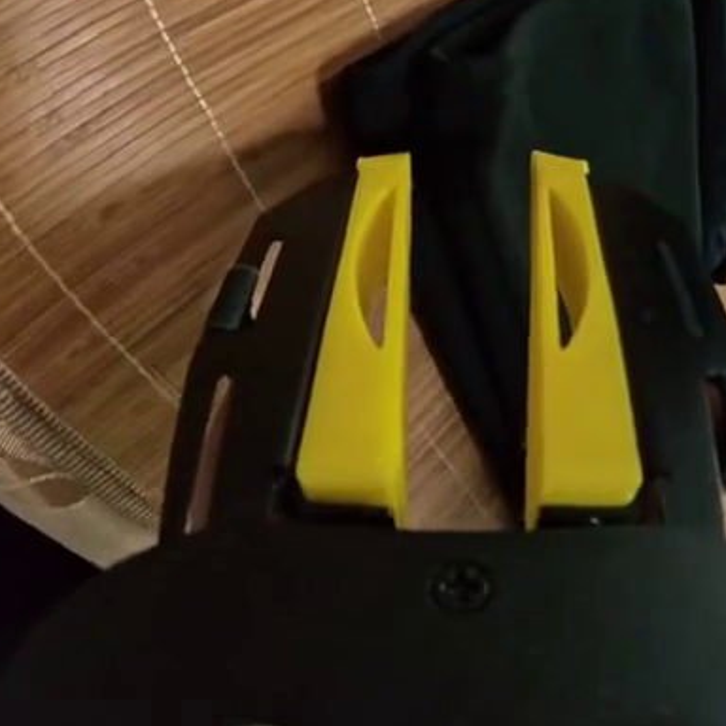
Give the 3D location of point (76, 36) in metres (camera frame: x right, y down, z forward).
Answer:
(-0.092, -0.089, 0.130)

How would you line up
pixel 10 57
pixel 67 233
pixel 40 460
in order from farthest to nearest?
pixel 40 460 > pixel 67 233 > pixel 10 57

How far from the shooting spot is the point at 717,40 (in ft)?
0.974

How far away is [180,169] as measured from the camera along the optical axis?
0.171 meters

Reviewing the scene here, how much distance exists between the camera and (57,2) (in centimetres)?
12.1

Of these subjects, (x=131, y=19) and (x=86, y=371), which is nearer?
(x=131, y=19)

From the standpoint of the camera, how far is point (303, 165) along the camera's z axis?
0.195m

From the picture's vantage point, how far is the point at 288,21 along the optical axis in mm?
162

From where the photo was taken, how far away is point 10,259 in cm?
15.4

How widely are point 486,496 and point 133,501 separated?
248 millimetres

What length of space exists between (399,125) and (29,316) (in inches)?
6.14

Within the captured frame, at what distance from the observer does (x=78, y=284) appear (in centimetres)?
17.1

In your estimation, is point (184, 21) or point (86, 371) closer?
point (184, 21)

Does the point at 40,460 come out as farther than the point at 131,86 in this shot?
Yes

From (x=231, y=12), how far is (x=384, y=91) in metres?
0.067

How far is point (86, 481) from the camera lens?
0.699ft

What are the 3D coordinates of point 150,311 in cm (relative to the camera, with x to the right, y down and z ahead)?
(-7.8, -1.5, 19.1)

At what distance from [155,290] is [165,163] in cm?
4.6

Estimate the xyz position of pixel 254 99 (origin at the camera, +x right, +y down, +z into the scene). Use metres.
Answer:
(-0.041, -0.089, 0.171)

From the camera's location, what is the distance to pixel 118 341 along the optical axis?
19.0cm

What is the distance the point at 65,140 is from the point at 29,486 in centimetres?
13.7

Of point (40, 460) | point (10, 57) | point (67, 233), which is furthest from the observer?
point (40, 460)

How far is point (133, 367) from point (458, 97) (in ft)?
0.533
